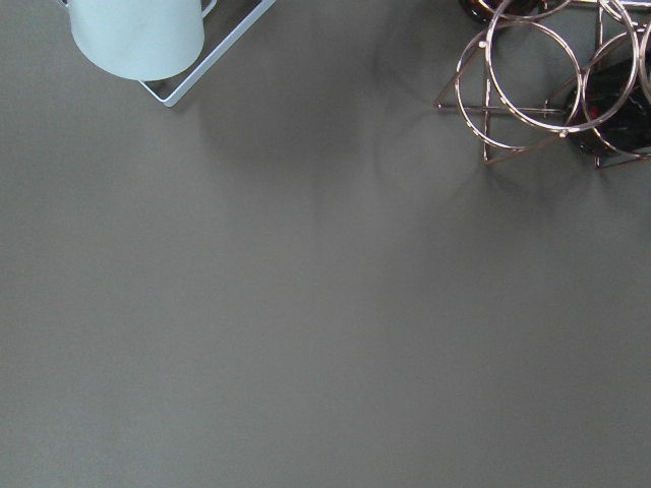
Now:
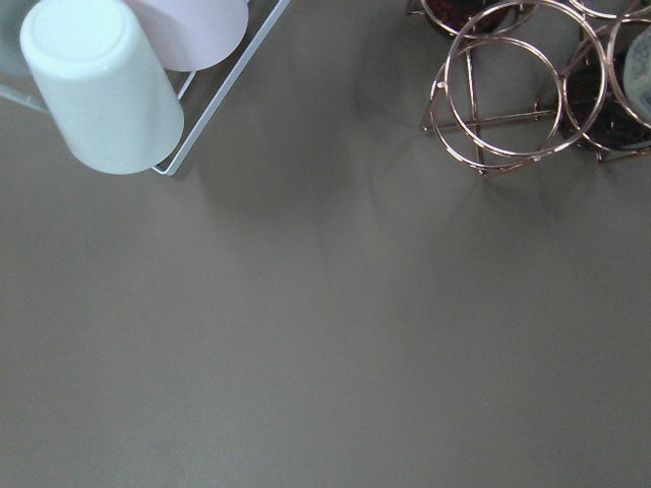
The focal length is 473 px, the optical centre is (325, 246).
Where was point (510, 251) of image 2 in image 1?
[500, 241]
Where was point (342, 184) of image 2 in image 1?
[347, 147]
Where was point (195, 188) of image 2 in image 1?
[194, 125]
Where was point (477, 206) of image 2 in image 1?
[476, 192]
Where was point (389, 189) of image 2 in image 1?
[393, 160]
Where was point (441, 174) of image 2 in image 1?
[447, 154]
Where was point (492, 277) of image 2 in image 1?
[480, 263]
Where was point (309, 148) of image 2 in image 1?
[319, 105]
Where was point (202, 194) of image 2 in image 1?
[200, 133]
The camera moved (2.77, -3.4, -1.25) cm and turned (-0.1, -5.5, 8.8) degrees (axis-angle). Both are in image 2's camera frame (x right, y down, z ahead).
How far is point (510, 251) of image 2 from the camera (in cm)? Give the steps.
Match in image 1: (500, 241)
Lens distortion: small
Corrected for the turn = (500, 241) rotated by (0.1, 5.5, -8.8) degrees = (550, 209)
Disparity in y = 209 - 251 = -42 px
Pixels from centre = 209 - 246 = -37 px
Depth = (focal length · move down - pixels from centre · move ahead) / disparity = (473 · (-3.4) - (-37) · (-1.25)) / (-42) = (-1608.2 - 46.25) / (-42) = -1654.45 / (-42) = 39.4 cm
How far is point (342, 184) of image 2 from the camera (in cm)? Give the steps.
Match in image 1: (347, 147)
Lens distortion: small
Corrected for the turn = (347, 147) rotated by (0.1, 5.5, -8.8) degrees = (377, 140)
Disparity in y = 140 - 184 = -44 px
Pixels from centre = 140 - 246 = -106 px
Depth = (focal length · move down - pixels from centre · move ahead) / disparity = (473 · (-3.4) - (-106) · (-1.25)) / (-44) = (-1608.2 - 132.5) / (-44) = -1740.7 / (-44) = 39.6 cm
